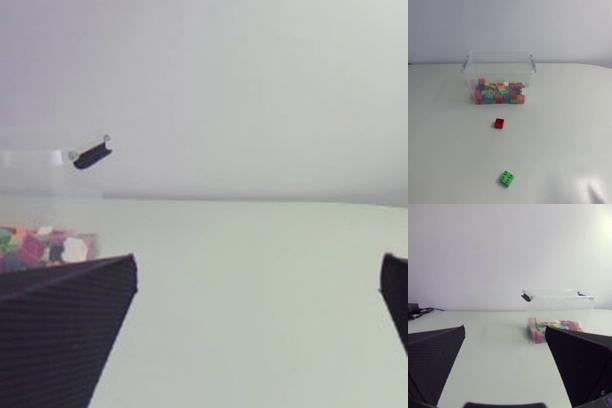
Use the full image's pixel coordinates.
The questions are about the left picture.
Checking the point at column 241, row 393 against the point at column 152, row 257, the one with less depth is the point at column 241, row 393.
The estimated depth of the point at column 326, row 14 from the camera is 69 centimetres.
Measured from the camera, the point at column 352, row 4 is 67 centimetres away.
Along the camera's viewing axis, the point at column 48, row 50 is 77 centimetres out.
The point at column 373, row 252 appears at a camera distance of 55 centimetres.
The distance of the point at column 352, row 4 from the point at column 48, row 50 is about 64 centimetres.
The segment joining the point at column 152, row 257 and the point at column 375, row 253 has a length of 32 centimetres.
From the viewpoint of this photo, the point at column 375, row 253 is 54 centimetres away.
